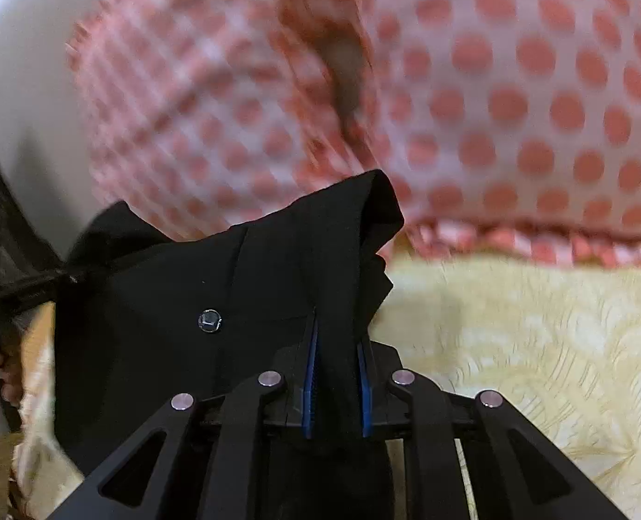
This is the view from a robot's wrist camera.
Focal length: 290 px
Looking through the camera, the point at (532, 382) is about 4.8 inches away.
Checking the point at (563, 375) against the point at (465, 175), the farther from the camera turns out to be the point at (465, 175).
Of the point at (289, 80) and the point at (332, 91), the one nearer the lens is the point at (289, 80).
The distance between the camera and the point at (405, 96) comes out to 7.0 inches.
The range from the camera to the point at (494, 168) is 6.3 inches.
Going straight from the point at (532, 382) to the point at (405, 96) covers 8.3 inches.
